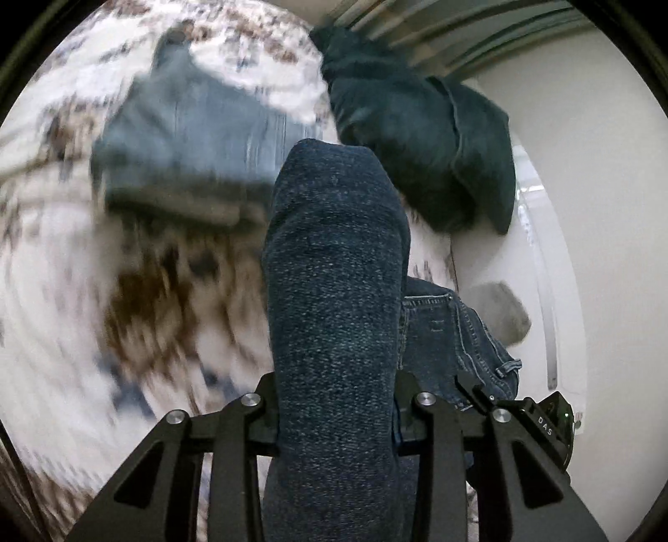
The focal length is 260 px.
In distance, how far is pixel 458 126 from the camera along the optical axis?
0.653 metres

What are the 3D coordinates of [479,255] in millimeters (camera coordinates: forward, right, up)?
(882, 554, 105)

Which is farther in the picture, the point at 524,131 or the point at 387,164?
the point at 524,131

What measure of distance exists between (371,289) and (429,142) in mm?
695

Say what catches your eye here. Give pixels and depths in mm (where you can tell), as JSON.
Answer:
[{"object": "patterned bed cover", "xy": [105, 271]}, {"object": "white wall", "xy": [585, 146]}, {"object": "dark green garment", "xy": [418, 138], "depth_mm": 588}, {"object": "dark blue jeans", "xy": [334, 292], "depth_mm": 84}]

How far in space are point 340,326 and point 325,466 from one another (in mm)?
46

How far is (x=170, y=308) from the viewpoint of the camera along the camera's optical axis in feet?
0.918

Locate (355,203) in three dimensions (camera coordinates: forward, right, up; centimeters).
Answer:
(9.5, 0.7, 3.0)

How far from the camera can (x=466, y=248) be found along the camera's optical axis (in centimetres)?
91.7

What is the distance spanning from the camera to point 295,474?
2.50 inches

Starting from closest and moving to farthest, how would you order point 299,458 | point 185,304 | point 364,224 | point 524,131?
1. point 299,458
2. point 364,224
3. point 185,304
4. point 524,131

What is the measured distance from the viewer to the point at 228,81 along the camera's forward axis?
1.378 ft

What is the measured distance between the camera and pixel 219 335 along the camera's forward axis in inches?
12.35

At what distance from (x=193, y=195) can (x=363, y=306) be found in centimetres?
25.0

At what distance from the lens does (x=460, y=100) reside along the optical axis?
71.1 cm

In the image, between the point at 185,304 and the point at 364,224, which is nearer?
the point at 364,224

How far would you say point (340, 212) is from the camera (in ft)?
0.298

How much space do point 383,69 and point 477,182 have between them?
0.472 meters
